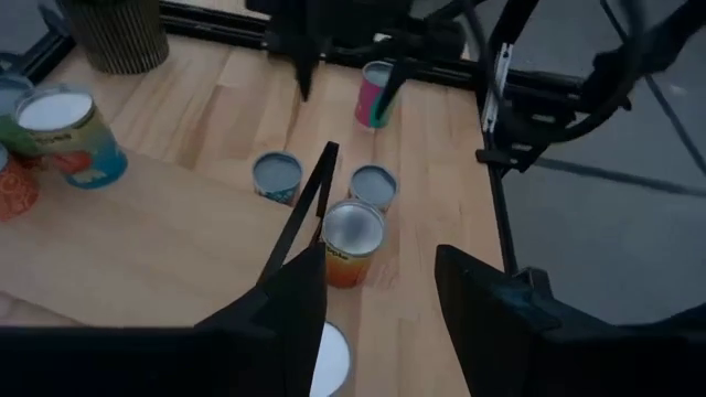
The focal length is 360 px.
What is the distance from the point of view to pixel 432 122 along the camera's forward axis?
645 mm

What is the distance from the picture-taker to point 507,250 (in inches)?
20.27

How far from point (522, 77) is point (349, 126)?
409 mm

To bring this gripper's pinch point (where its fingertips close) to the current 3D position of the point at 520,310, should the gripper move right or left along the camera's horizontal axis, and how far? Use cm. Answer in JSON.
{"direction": "right", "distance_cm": 2.0}

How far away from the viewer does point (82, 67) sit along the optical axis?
576 millimetres

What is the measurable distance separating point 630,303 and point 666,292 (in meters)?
0.222

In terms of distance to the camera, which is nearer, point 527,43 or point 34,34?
point 34,34

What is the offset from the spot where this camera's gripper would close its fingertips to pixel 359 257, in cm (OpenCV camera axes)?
(-0.6, 3.8, 26.2)

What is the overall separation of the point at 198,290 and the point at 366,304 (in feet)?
0.630

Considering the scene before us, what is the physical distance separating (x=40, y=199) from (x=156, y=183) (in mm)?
118

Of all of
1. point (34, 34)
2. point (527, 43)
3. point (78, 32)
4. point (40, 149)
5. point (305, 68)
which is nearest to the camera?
point (305, 68)

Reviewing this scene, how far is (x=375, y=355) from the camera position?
1.328 feet

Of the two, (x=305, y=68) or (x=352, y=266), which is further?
(x=352, y=266)

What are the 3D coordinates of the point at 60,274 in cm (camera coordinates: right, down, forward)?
(-29.7, 7.2, 35.5)

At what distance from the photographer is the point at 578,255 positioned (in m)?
1.597

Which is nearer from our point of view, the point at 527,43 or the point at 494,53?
the point at 494,53

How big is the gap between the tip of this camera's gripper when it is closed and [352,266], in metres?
0.283

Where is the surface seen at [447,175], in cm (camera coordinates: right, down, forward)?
(14.9, -4.3, 57.8)

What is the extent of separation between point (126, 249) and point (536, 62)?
9.250 ft

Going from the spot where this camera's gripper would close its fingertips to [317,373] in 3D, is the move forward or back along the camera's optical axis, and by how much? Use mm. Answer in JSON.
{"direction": "forward", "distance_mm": 190}

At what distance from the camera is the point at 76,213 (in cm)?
39.3

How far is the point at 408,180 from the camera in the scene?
0.560 m

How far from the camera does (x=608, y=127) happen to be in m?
2.193

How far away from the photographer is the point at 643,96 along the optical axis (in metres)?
2.472

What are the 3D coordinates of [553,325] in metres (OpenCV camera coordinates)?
(0.033, 0.021, 0.060)

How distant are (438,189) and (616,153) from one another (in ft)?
6.738

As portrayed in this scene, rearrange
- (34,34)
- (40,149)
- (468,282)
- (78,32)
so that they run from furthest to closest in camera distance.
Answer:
1. (34,34)
2. (78,32)
3. (40,149)
4. (468,282)
